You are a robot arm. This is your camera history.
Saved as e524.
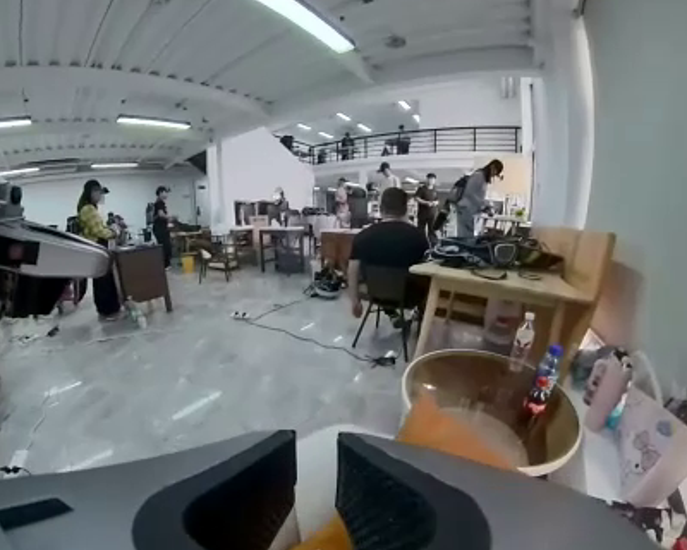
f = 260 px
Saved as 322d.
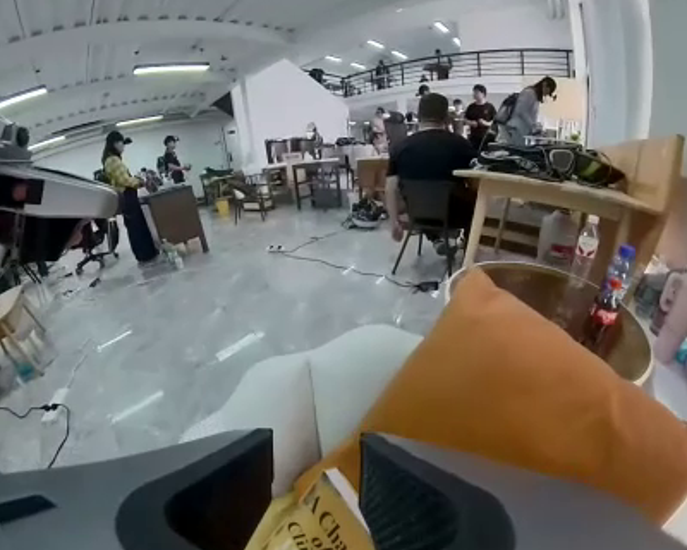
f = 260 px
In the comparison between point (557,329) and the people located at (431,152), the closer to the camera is point (557,329).
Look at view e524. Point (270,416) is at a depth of 1.1 m.
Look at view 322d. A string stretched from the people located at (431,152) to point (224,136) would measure 5.7 m.
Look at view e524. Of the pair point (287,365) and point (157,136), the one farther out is point (157,136).
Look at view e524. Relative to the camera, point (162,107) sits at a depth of 3.2 m.
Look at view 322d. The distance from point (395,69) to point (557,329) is 6.1 m.
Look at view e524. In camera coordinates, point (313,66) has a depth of 2.8 m.
